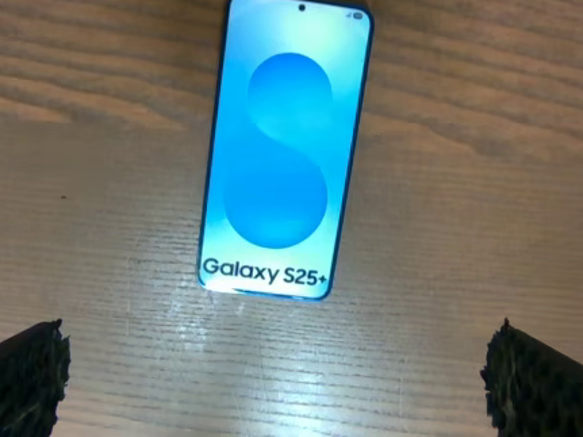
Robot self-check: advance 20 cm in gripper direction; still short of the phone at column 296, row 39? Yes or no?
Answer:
no
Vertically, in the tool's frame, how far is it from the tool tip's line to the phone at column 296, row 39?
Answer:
About 4.5 cm up.
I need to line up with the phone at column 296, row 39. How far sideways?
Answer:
Something like 0.8 cm right.
